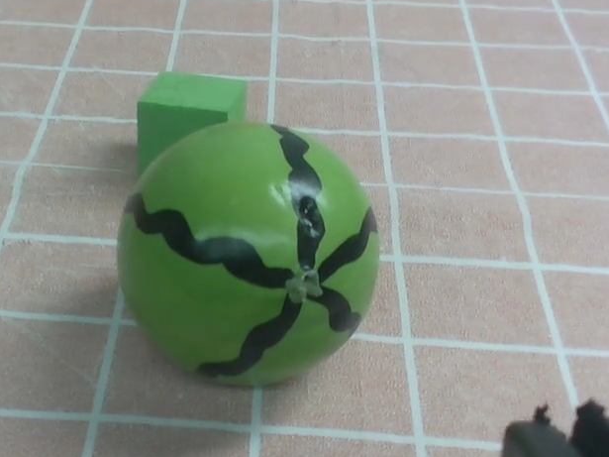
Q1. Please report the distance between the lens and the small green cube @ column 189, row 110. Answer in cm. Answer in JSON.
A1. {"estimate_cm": 27.3}

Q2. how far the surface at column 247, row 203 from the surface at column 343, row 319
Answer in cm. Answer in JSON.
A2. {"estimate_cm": 3.7}

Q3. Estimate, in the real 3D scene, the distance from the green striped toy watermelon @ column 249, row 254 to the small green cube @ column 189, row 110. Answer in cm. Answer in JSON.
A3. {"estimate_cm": 8.6}

